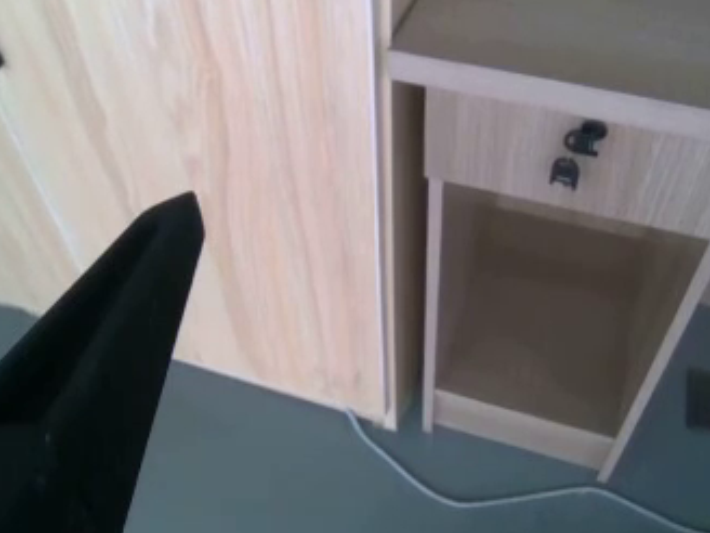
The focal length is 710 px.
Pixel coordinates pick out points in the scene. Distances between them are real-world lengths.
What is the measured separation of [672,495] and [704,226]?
552 mm

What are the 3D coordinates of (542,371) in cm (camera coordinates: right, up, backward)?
(26.3, -14.8, -99.4)

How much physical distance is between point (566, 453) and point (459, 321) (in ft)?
0.785

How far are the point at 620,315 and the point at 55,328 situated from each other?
1036mm

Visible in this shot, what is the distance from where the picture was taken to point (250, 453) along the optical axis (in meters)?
1.062

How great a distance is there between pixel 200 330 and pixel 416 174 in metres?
0.416

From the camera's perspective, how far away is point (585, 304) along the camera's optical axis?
3.447 feet

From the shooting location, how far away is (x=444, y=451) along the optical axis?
1.051 metres

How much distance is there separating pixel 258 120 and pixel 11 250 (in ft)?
1.693

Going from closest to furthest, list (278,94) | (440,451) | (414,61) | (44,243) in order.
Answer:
(414,61), (278,94), (44,243), (440,451)

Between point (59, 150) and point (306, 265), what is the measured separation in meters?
0.298

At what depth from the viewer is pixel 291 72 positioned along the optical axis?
0.614 m

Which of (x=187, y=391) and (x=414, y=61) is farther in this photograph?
(x=187, y=391)

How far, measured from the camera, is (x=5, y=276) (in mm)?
1067

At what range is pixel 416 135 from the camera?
696 millimetres

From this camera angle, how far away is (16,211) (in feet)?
3.034

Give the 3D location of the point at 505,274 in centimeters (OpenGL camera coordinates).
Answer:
(23.1, -1.2, -108.7)

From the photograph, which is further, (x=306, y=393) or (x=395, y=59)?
(x=306, y=393)

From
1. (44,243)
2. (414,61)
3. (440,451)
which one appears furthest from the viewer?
(440,451)

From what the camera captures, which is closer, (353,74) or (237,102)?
(353,74)

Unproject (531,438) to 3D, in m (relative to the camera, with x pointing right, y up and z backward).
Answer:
(0.250, -0.244, -1.004)

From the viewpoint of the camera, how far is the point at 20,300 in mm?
1106

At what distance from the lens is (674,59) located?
549 mm
